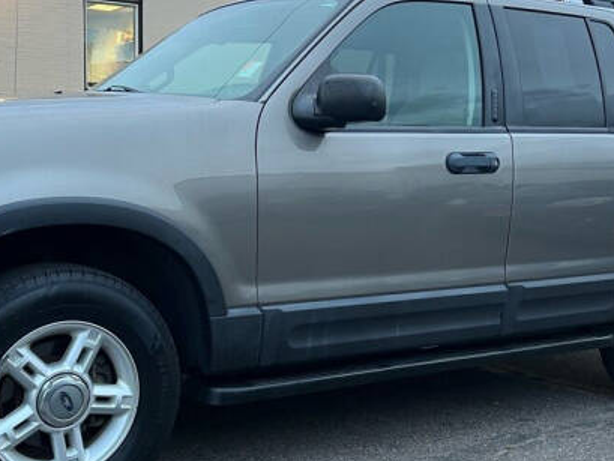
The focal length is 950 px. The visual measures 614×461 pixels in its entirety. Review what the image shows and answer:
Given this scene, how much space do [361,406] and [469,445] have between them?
670mm

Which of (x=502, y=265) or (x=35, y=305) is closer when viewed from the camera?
(x=35, y=305)

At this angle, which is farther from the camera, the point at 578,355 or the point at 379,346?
the point at 578,355

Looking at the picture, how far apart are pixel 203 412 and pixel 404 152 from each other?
1.60 m

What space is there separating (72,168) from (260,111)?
2.49 feet

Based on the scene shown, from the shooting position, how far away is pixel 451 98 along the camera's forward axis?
4069 mm

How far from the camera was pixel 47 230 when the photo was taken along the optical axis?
123 inches

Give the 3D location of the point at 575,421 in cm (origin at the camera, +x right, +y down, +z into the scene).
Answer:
(126, 90, 454)

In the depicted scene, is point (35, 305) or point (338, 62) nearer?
point (35, 305)

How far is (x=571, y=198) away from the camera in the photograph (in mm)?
4324

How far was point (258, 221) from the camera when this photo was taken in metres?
3.38

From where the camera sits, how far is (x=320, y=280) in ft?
11.7

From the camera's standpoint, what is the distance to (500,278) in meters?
4.12

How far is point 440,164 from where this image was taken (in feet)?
12.7

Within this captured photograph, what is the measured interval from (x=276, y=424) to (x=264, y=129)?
1.50 m

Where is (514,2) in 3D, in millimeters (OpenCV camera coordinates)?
(942, -1042, 4398)

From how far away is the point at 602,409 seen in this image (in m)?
4.77

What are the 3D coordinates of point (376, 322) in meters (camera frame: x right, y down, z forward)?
(0.27, 0.36, 3.71)

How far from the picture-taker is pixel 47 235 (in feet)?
10.3

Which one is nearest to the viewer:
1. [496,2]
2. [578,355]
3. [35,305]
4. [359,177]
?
[35,305]

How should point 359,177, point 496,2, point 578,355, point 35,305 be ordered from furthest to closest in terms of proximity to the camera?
1. point 578,355
2. point 496,2
3. point 359,177
4. point 35,305

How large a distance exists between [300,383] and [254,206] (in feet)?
2.28

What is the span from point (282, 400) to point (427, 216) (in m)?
1.36
